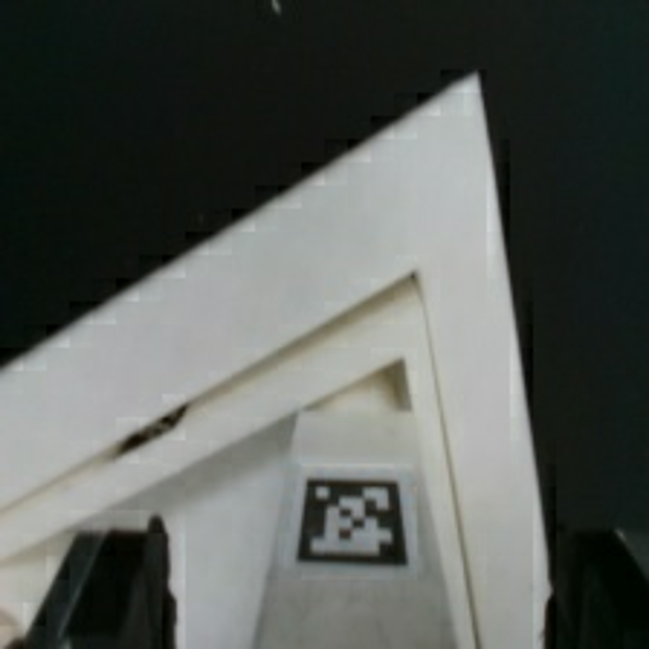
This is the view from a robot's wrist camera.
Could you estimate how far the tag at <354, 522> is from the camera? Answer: 3.6in.
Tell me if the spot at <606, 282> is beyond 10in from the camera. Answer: No.
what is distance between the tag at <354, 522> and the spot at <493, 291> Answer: 2.0in.
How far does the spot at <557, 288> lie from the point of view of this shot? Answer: 5.5in.
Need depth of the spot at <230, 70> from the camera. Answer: 5.4in.
